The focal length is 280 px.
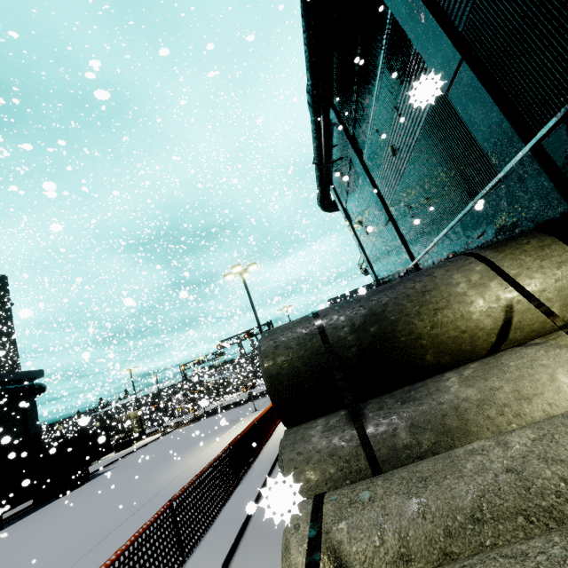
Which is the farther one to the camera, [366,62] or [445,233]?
[366,62]

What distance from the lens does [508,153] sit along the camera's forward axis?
19.4 feet

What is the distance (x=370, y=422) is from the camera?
401 cm

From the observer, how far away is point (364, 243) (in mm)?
21156

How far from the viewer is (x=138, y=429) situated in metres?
40.7

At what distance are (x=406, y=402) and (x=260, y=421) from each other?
393 inches

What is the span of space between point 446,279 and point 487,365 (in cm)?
154

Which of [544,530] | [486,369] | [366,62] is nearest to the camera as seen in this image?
[544,530]

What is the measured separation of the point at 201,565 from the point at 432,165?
11.5 metres

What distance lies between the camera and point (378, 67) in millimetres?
10117

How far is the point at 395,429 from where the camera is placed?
3.78m

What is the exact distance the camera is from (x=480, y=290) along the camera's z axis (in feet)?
15.5

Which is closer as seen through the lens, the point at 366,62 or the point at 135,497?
the point at 366,62

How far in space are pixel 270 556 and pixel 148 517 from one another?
5.82 meters

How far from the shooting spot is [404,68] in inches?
335

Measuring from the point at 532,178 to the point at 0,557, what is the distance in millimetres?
21510

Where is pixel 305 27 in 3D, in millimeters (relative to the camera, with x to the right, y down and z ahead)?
(787, -9269, 10281)

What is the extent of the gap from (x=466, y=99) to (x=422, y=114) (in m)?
2.30

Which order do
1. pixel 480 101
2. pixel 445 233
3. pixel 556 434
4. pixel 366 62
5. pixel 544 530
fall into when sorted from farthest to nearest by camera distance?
pixel 366 62
pixel 445 233
pixel 480 101
pixel 556 434
pixel 544 530

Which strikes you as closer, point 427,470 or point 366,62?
point 427,470

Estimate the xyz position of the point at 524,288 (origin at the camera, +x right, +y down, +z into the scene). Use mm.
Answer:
(3738, 76, 4422)

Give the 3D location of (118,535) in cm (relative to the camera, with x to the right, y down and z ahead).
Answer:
(-474, 721, 814)

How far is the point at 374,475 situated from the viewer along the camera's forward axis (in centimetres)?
350
